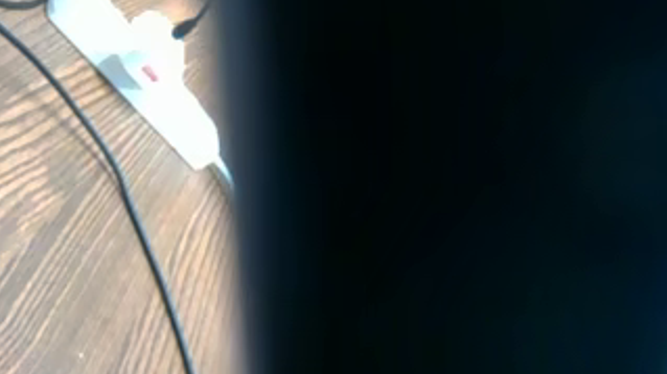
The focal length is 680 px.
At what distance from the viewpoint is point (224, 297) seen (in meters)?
0.601

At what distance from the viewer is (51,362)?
1.242 ft

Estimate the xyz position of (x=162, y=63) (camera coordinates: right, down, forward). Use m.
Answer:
(-0.142, -0.103, 0.565)

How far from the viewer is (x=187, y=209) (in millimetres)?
609

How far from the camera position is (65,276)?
41.9 cm

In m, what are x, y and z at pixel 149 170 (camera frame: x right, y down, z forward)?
(-0.154, -0.014, 0.576)

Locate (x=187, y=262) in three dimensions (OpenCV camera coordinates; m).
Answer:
(-0.120, 0.062, 0.569)

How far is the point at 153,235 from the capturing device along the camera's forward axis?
0.538m

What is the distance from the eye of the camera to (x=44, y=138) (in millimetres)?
460

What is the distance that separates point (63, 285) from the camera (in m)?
0.414

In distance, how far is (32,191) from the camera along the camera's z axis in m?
0.425

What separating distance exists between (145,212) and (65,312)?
146 millimetres

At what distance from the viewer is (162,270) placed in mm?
524
